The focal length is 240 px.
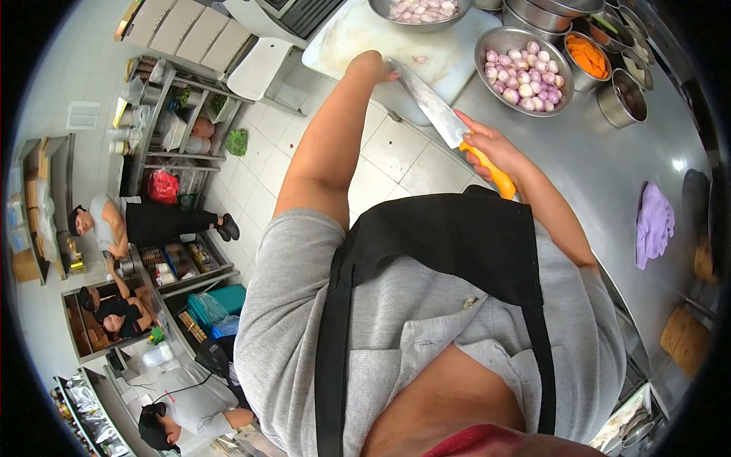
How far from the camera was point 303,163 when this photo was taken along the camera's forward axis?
294 millimetres

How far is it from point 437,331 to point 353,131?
0.279 meters

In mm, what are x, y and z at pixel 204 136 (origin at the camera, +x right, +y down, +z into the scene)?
(-1292, -684, 1454)

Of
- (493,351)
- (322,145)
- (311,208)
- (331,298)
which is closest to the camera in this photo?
(493,351)

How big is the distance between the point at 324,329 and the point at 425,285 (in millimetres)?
83

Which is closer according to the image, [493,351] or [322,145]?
[493,351]

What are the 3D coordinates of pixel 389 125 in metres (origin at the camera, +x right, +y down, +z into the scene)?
(0.129, -0.554, 1.262)

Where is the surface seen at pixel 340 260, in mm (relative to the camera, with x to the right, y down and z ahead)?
(-25, 36, 218)

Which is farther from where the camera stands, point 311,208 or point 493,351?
point 311,208

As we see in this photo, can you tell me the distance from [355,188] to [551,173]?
3.756ft

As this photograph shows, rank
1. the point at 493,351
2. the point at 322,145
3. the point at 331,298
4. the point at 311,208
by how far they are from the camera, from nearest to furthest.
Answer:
the point at 493,351 < the point at 331,298 < the point at 311,208 < the point at 322,145

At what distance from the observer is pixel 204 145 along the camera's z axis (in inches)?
59.82

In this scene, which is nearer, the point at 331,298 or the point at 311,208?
the point at 331,298

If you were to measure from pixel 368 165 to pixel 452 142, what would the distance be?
0.994 metres

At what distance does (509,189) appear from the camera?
341mm

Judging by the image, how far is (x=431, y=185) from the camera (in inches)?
47.37

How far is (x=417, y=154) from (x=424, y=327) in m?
1.191

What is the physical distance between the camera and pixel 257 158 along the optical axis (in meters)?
1.651

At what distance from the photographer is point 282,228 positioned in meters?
0.234

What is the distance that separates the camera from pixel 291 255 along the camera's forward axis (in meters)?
0.204

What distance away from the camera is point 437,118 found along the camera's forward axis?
0.389 meters

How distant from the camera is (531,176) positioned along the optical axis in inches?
11.77

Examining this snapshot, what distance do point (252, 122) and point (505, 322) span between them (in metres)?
1.999
